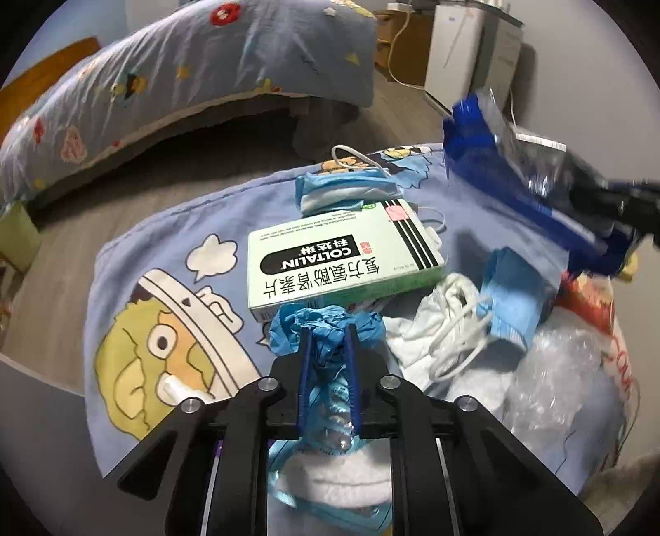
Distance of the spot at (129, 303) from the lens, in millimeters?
167
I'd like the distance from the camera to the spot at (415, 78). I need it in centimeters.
114.0
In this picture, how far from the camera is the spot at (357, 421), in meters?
0.066
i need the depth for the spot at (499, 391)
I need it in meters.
0.133
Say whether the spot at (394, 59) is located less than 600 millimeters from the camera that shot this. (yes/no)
no
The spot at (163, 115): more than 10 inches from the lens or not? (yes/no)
yes
